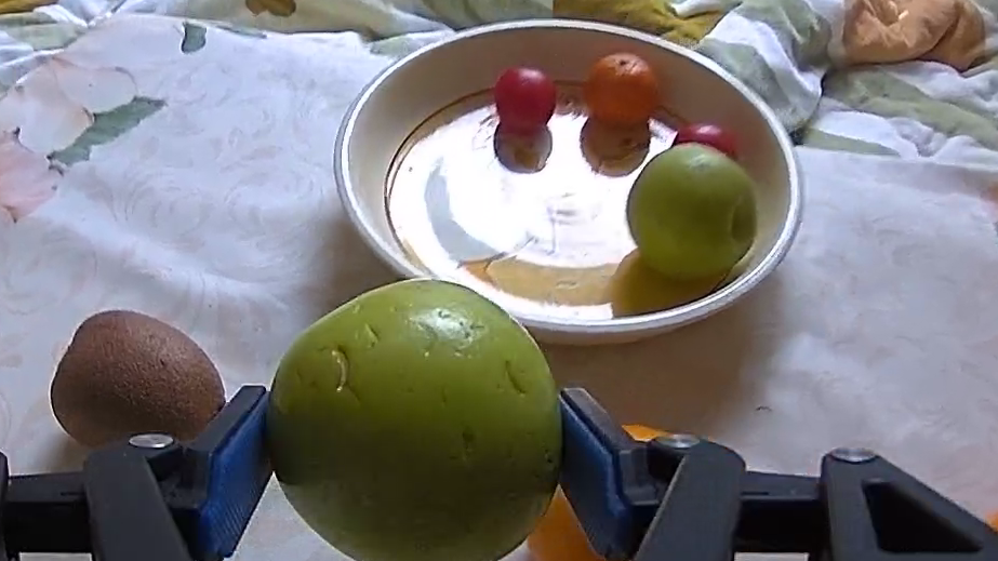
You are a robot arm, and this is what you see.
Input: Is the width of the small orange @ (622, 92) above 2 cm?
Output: yes
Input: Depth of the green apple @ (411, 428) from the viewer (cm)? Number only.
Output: 11.6
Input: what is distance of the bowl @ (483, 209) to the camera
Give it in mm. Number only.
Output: 341
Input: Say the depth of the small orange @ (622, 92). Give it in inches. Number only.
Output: 14.3
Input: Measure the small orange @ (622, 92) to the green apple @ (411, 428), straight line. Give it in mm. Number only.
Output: 280
